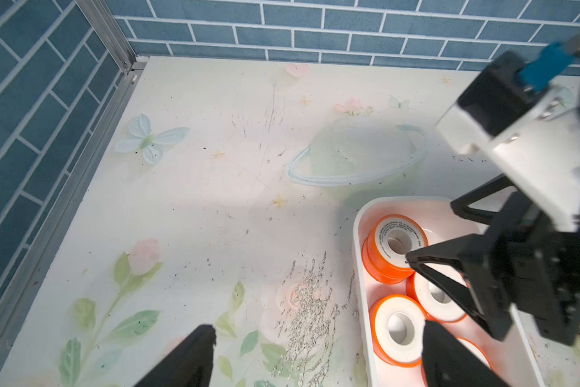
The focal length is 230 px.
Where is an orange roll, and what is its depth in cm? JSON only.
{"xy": [396, 236], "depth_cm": 30.4}
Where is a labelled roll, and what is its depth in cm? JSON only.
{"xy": [396, 313], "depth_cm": 27.6}
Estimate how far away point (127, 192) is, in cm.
36.1
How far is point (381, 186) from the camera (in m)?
0.39
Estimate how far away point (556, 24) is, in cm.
51.2
